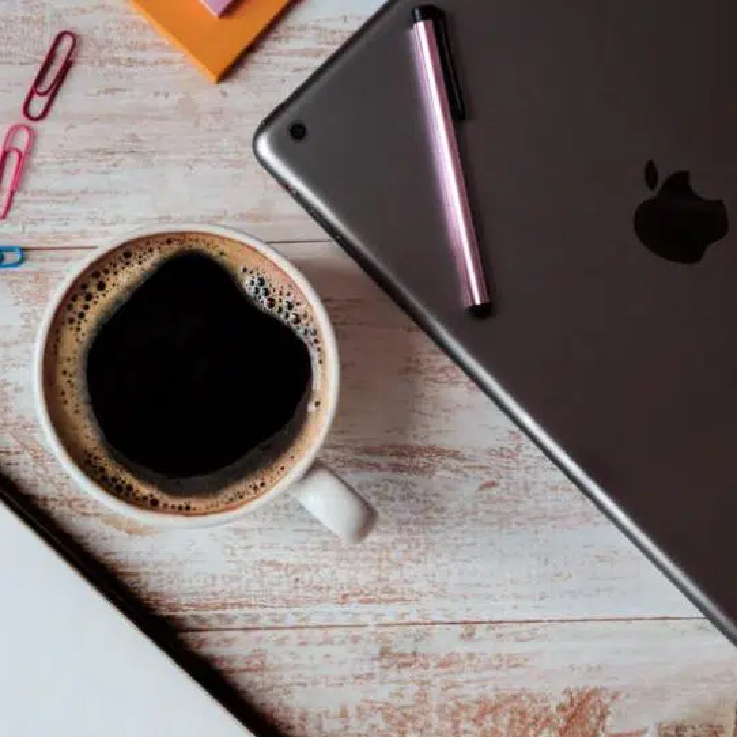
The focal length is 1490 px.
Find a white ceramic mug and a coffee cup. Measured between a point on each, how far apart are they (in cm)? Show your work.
White ceramic mug: pixel (306, 461), depth ~ 39.4 cm
Coffee cup: pixel (192, 382), depth ~ 41.8 cm
Difference across the image ~ 3.8 cm
Depth difference = 41.8 - 39.4 = 2.4 cm
Straight-line distance = sqrt(difference across the image**2 + depth difference**2) = sqrt(3.8**2 + 2.4**2) = 4.5 cm
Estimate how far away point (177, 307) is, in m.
0.41
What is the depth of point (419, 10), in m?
0.41
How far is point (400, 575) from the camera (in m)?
0.44
